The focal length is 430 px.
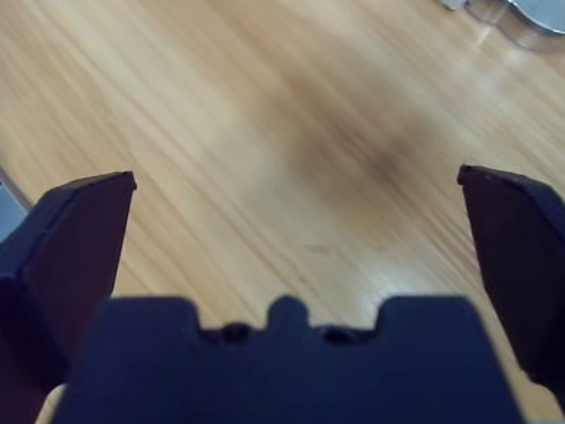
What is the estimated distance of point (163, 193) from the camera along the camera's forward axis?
0.870 feet

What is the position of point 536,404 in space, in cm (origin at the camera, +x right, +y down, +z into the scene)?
(12.8, 9.7, 22.0)

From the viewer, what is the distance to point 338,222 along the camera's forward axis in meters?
0.25

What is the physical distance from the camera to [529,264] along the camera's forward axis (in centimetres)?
8.8

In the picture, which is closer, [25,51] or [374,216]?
[374,216]

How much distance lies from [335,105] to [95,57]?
0.16m

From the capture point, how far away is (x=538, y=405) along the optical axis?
22.0 centimetres

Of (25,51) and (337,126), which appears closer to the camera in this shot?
(337,126)

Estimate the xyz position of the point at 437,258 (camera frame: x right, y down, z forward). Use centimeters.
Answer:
(8.7, 2.6, 24.2)

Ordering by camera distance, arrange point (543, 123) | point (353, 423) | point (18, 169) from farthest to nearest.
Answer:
1. point (18, 169)
2. point (543, 123)
3. point (353, 423)

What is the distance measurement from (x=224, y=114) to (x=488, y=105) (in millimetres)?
153

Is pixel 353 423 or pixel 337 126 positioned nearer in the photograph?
pixel 353 423

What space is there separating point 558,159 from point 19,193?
0.32 meters

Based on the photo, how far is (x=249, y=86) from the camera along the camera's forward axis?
10.27 inches

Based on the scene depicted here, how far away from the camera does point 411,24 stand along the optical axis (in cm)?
24.9

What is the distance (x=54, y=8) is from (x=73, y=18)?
0.053 ft

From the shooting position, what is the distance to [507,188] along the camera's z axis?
9.8 cm

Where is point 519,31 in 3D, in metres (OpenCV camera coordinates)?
(0.129, -0.098, 0.230)

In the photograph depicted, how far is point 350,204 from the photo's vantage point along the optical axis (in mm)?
250

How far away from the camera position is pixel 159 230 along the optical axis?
0.868 feet

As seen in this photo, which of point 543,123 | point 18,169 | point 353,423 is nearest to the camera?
point 353,423

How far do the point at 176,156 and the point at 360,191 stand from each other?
113 mm

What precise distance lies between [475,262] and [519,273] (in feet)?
0.52
